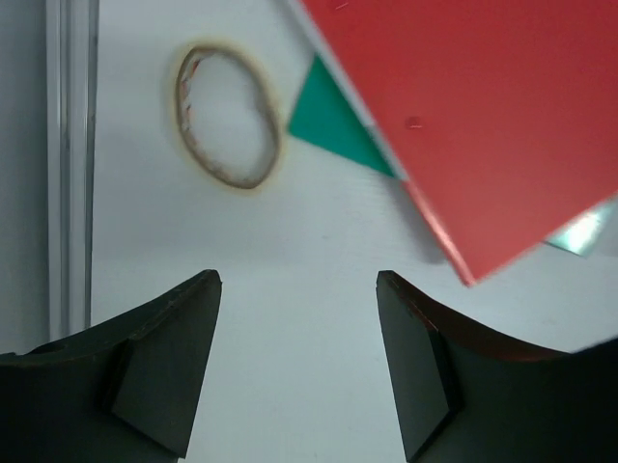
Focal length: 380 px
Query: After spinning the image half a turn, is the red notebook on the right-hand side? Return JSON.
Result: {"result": "no"}
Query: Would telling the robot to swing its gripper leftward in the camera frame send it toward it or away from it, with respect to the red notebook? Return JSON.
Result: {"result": "away from it"}
